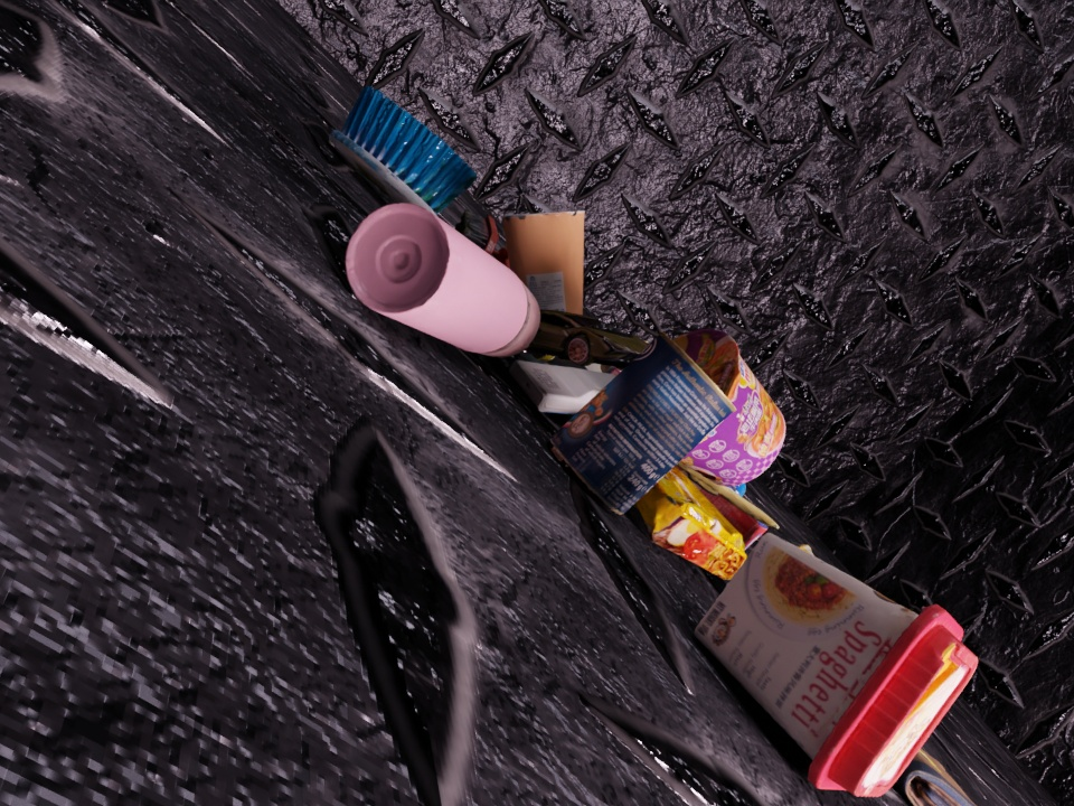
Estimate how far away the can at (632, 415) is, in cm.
71.2
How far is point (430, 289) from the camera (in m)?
0.64
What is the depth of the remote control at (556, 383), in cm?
84.1
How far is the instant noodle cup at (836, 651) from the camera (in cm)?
59.0
